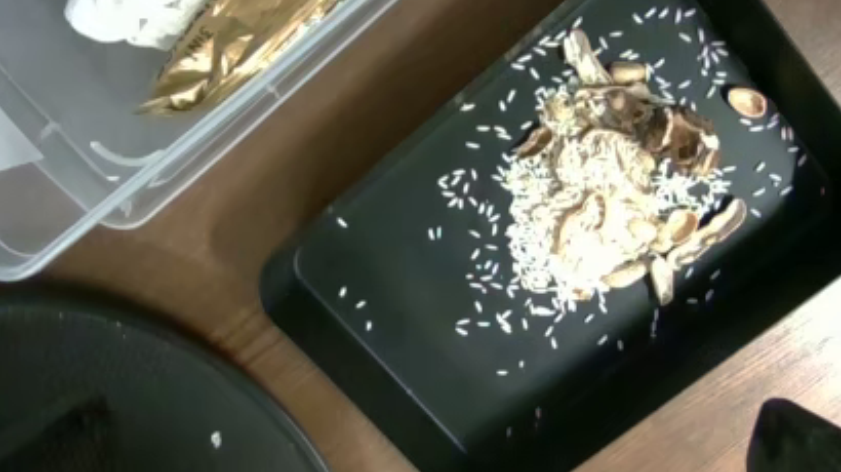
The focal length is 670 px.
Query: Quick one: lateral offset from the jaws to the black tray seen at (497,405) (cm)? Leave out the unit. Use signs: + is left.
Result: -3.8
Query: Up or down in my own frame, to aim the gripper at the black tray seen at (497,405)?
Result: down
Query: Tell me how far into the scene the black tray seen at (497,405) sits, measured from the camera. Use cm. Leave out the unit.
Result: 38.2
